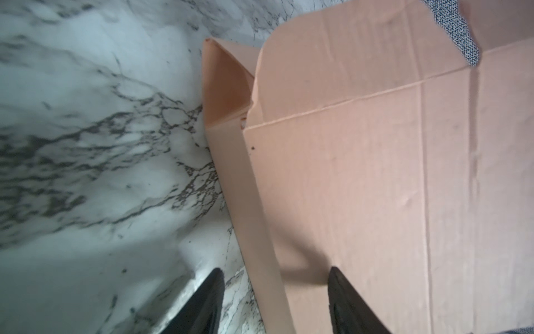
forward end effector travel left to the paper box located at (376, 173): 1.1 centimetres
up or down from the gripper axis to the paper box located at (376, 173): up
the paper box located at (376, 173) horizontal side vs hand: right
